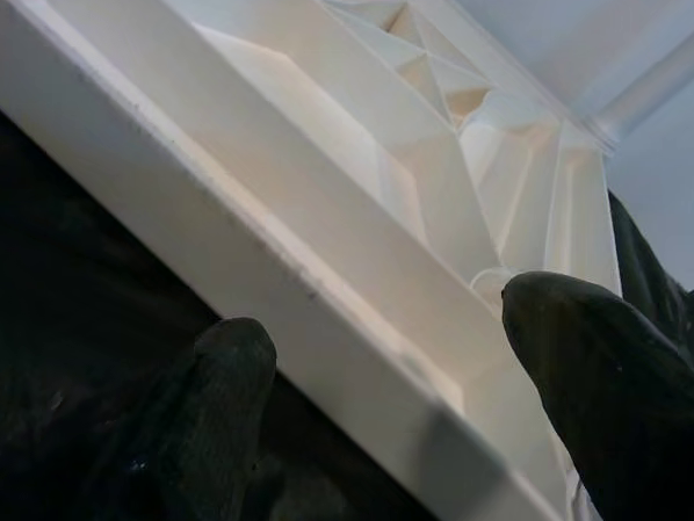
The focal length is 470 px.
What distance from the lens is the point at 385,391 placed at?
132 millimetres

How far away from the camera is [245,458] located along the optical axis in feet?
0.275

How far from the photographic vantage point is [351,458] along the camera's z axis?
0.147 meters

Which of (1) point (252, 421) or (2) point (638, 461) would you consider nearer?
(2) point (638, 461)

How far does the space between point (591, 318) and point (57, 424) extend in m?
0.111

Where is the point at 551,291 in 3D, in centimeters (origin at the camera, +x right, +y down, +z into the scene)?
(3.7, 0.6, 8.6)

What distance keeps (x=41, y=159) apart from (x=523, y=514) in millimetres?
173

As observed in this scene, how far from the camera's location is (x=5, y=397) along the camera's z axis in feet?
0.335

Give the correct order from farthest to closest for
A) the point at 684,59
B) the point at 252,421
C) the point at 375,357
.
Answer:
the point at 684,59, the point at 375,357, the point at 252,421

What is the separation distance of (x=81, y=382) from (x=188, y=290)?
4.1cm

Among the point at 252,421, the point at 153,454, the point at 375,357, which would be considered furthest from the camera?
the point at 375,357

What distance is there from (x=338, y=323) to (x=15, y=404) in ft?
0.245

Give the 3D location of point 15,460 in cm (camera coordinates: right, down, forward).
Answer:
(-6.9, 4.1, 9.7)

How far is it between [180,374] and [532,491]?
108 mm

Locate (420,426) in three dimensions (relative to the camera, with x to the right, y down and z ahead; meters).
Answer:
(0.021, 0.047, 0.134)

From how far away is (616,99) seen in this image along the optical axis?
0.499 m

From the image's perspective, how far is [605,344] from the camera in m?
0.068

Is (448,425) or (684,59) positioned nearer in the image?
(448,425)

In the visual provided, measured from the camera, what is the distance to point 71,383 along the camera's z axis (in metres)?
0.111

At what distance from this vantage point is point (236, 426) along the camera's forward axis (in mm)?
79

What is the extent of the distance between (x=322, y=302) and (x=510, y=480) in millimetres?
73

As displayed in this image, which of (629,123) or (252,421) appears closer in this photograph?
(252,421)

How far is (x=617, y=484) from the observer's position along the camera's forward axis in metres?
0.066
